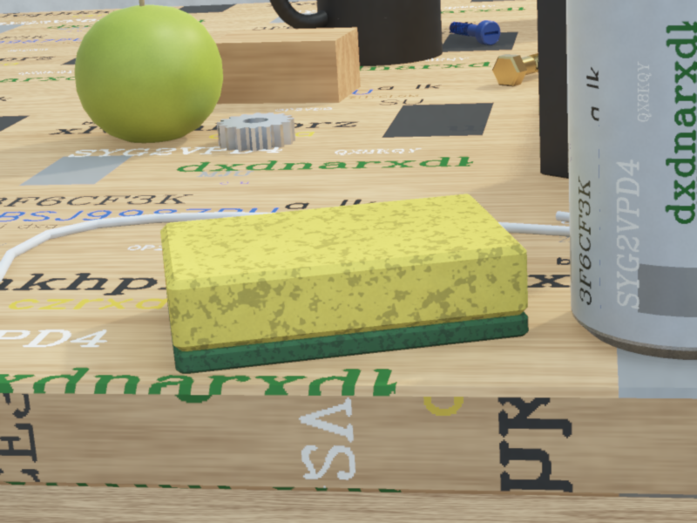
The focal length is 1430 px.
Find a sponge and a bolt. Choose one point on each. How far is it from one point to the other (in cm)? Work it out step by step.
Sponge: at (341, 282), depth: about 37.5 cm
Bolt: at (514, 68), depth: about 74.4 cm
Difference across the image: about 13.8 cm
Depth difference = 74.4 - 37.5 = 36.9 cm
Distance = sqrt(difference across the image^2 + depth difference^2) = sqrt(13.8^2 + 36.9^2) = 39.4 cm
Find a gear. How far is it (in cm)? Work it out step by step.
Position in the image: (256, 132)
Edges: (218, 134), (294, 129)
Span in pixels = sqrt((294 - 218)^2 + (134 - 129)^2) = 76 px
Actual span: about 3.4 cm
Depth = focal length * actual span / span in pixels = 1430 * 3.4 / 76 = 64.0 cm
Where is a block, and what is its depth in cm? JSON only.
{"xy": [289, 65], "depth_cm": 73.5}
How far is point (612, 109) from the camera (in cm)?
35.3
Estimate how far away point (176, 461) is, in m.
0.374
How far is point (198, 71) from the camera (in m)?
0.638
